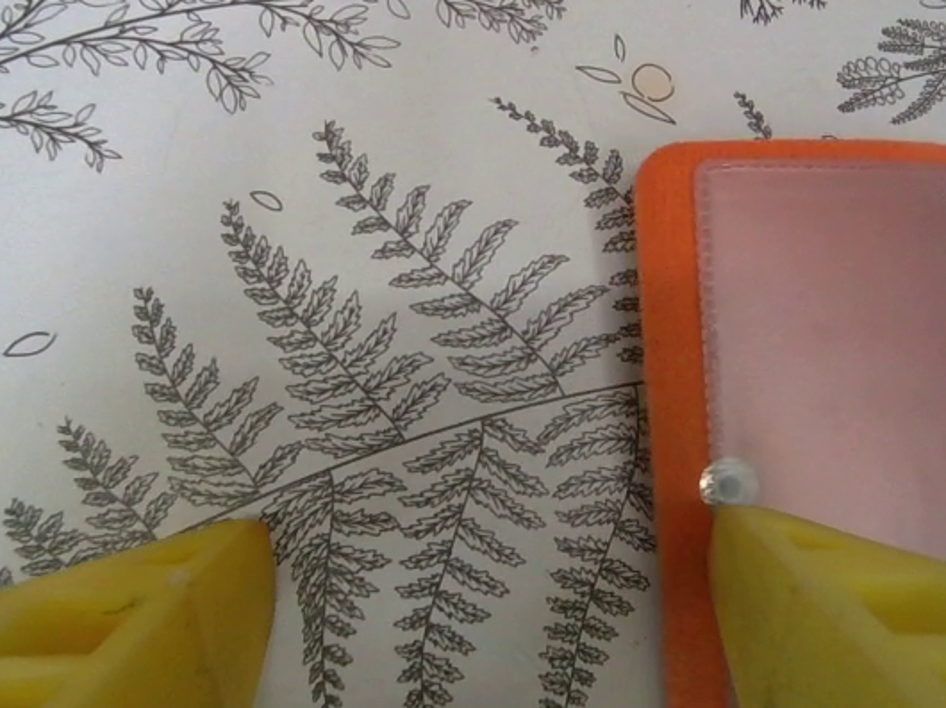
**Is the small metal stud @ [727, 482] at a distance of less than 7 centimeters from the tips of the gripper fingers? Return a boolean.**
True

